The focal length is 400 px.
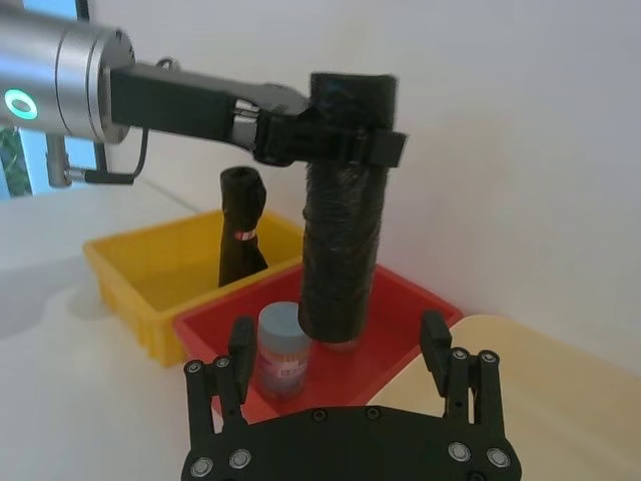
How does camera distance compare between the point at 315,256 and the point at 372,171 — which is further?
the point at 315,256

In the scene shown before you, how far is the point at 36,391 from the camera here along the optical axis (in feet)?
1.17

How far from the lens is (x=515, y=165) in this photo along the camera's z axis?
0.36 m

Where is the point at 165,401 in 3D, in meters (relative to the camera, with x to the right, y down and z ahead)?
(-0.144, 0.148, 0.359)

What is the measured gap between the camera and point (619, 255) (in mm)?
322

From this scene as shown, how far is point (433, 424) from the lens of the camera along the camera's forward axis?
111 millimetres

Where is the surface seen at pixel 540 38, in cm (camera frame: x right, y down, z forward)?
(17.8, -16.4, 31.7)

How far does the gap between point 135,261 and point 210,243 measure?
0.351 feet

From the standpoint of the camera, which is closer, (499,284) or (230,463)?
(230,463)

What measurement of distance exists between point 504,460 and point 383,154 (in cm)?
15.0

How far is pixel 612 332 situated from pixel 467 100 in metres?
0.25

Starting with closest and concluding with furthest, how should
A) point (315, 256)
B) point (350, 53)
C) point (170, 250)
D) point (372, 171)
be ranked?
point (372, 171)
point (315, 256)
point (350, 53)
point (170, 250)

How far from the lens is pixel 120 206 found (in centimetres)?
68.6

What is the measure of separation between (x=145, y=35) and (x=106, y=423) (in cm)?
64.9

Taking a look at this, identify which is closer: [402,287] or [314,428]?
[314,428]

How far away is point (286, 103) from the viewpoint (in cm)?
19.2

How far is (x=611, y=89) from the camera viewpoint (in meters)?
0.29

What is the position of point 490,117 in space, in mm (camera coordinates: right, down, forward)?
(156, -114, 363)

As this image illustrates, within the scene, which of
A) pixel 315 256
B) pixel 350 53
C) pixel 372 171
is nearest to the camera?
pixel 372 171

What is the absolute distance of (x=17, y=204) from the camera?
630 mm

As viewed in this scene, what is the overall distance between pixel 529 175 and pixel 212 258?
0.42 m

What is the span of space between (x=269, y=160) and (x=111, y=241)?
36.4cm

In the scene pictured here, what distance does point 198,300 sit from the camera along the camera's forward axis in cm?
37.9
